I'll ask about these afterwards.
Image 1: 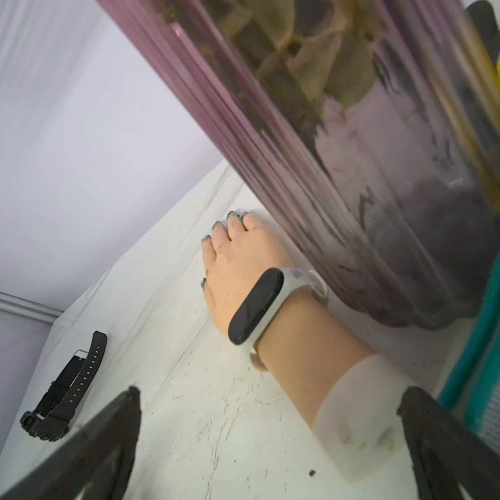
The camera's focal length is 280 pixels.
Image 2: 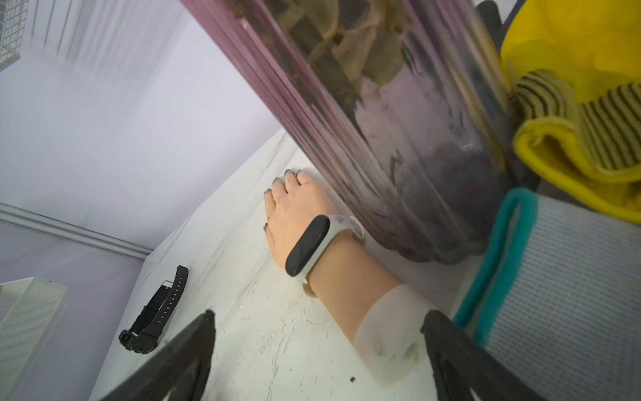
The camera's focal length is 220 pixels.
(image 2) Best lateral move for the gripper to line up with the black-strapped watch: left.
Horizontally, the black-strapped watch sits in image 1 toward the left.
